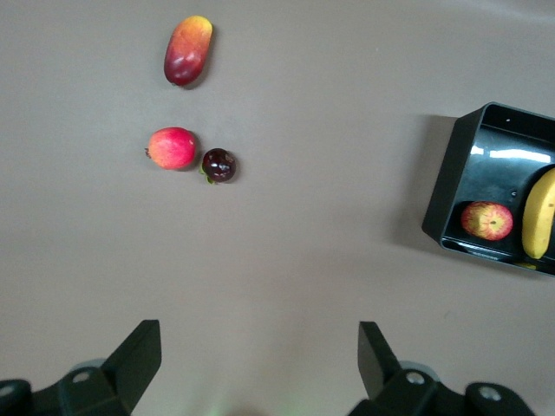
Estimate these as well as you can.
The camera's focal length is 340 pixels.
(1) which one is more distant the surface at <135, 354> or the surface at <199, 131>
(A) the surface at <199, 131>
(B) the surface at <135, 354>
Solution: A
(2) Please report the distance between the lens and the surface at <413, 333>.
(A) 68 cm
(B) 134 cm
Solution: A
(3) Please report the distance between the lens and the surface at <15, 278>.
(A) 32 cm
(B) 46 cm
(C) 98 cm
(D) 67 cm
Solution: D
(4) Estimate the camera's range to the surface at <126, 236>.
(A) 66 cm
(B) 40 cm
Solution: A
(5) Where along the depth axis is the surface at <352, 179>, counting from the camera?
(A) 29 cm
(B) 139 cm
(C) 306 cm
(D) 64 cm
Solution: D
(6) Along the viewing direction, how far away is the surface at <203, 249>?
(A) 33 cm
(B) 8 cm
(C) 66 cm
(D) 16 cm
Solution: C
